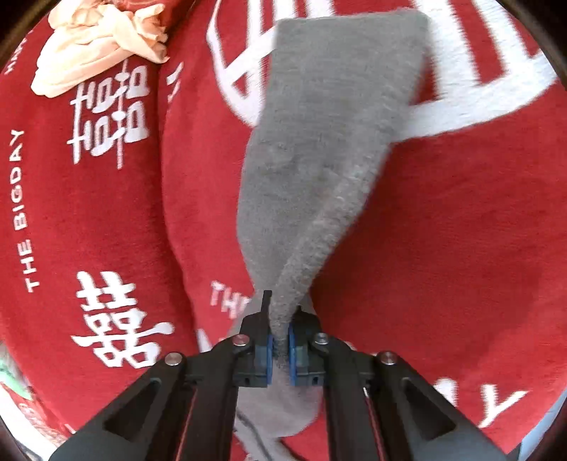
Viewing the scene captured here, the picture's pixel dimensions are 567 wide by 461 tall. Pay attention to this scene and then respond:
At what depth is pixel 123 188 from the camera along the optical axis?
23.8cm

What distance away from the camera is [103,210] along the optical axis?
0.747 ft

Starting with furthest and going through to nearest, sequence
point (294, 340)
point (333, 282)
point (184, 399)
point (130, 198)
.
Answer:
point (130, 198) → point (333, 282) → point (294, 340) → point (184, 399)

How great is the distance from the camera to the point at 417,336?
0.099m

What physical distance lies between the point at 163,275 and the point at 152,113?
246mm

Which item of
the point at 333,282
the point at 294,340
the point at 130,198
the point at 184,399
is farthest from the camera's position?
the point at 130,198

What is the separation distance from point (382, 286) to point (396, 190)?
0.171 feet

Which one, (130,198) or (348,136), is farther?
(130,198)

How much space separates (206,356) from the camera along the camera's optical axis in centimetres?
7.1

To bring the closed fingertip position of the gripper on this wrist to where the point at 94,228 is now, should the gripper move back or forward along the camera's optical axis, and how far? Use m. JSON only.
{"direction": "forward", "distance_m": 0.095}

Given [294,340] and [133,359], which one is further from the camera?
[133,359]

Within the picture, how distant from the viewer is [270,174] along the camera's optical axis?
0.358 ft

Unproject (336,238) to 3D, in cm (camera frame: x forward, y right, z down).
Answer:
(8.0, 2.1, -0.1)

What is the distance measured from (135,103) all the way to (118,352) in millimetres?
398

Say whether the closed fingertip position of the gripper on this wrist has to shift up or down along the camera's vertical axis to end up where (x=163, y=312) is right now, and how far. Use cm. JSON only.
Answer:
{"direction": "down", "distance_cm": 8.2}

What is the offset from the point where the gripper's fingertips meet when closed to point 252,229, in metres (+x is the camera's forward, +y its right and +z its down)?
(0.001, -0.017, -0.044)

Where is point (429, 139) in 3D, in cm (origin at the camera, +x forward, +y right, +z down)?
(6.8, 6.2, -4.2)

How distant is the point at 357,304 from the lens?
123 mm

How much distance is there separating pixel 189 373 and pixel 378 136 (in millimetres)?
110

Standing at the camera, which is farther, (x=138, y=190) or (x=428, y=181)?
(x=138, y=190)

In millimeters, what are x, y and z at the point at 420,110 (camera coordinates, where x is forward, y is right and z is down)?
(64, 58, -54)

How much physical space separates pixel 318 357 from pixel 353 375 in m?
0.018

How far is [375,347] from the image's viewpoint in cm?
12.0

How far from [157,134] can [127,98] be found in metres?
0.080

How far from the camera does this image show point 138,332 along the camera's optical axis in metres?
0.285

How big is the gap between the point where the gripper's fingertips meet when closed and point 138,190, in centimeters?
25.8

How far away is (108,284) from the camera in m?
0.249
